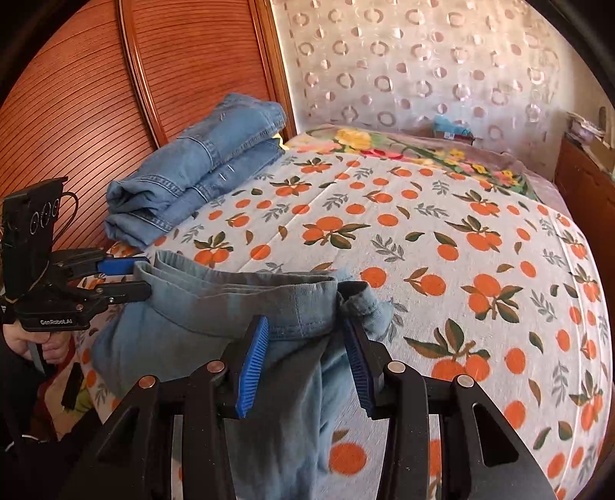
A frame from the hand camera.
Question: Tell me how far into the scene the bunched waistband at pixel column 269, row 296 sits, measured from the camera.
Answer: Approx. 0.130 metres.

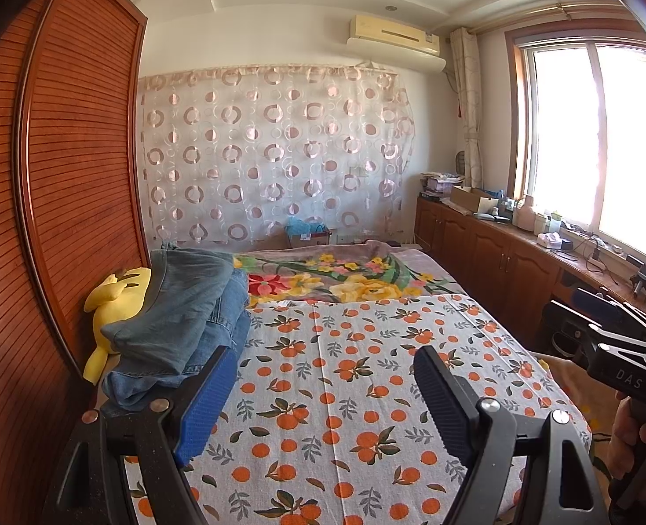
Question: Tell me how far into the scene the orange-print sheet at pixel column 353, row 404 sits, measured from the camera.
Answer: Approx. 0.331 metres.

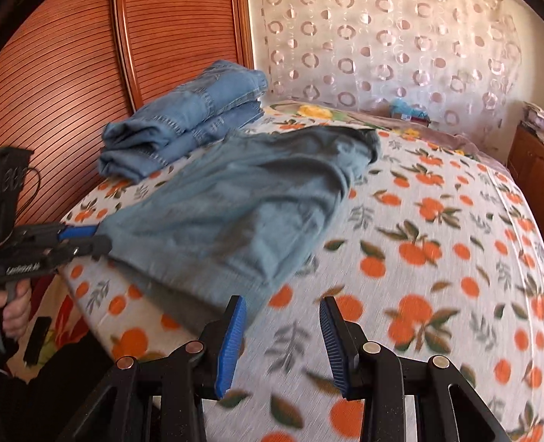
Question: Tell me how far into the scene the orange-print cover at pixel column 438, row 269 sits, measured from the camera.
Answer: Approx. 0.161 metres.

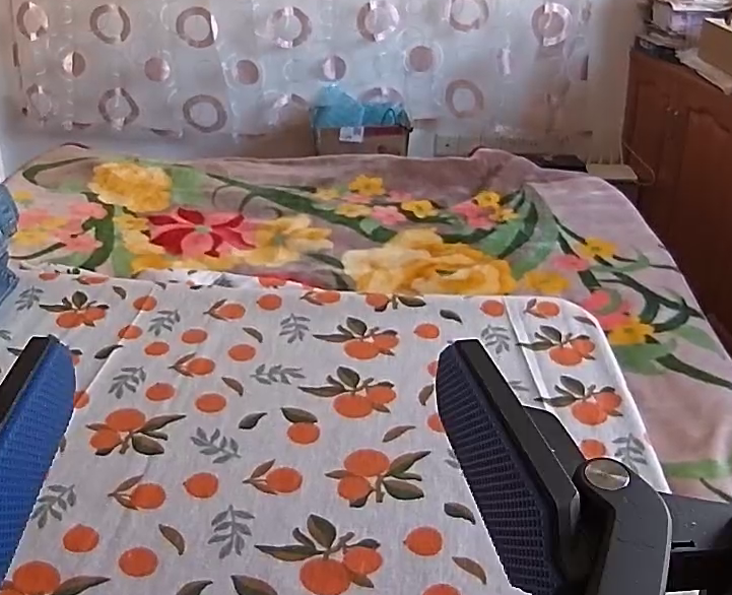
Question: Tell me how far into the scene the orange-print sheet at pixel column 261, row 512 sits, measured from the camera.
Answer: Approx. 0.356 metres.

